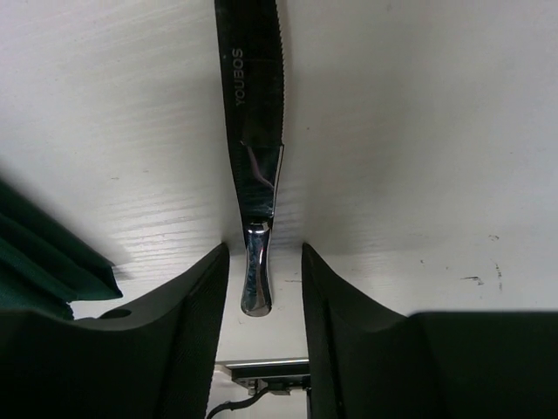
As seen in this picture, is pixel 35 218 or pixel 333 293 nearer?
pixel 333 293

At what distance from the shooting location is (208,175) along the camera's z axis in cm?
11.0

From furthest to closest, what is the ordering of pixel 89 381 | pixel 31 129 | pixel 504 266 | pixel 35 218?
pixel 504 266 > pixel 35 218 > pixel 31 129 > pixel 89 381

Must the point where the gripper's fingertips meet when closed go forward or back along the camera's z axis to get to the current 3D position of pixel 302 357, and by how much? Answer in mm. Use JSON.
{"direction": "forward", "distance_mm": 144}

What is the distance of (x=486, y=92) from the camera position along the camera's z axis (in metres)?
0.086

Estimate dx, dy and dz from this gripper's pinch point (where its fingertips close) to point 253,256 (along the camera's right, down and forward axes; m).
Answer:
(-0.004, 0.000, -0.010)

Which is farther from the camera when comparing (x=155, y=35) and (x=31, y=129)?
(x=31, y=129)

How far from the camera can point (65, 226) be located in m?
0.133

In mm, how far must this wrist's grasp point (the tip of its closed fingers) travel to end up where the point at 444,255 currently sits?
80

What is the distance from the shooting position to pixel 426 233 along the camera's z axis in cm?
13.8

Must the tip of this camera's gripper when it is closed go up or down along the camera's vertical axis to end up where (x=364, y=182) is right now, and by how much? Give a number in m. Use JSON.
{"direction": "up", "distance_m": 0.027}

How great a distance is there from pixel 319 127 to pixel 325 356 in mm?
59

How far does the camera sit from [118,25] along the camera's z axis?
0.239 feet

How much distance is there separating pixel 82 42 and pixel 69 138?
32 millimetres

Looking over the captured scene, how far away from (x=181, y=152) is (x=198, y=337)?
5.3 cm

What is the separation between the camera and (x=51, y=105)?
0.291 feet

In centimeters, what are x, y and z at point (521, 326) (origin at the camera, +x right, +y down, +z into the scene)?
(2.4, 1.1, 3.3)

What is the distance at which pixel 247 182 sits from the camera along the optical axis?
0.349 ft

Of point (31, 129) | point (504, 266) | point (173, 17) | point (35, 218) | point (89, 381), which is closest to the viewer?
point (89, 381)

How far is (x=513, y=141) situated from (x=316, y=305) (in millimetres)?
75

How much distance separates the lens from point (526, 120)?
0.093m

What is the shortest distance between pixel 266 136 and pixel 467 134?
0.058 meters

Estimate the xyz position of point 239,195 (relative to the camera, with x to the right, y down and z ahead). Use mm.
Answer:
(-13, -6, 112)

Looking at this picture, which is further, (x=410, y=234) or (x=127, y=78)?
(x=410, y=234)

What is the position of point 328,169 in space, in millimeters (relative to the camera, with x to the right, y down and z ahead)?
(16, -14, 109)

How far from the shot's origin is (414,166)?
0.107m
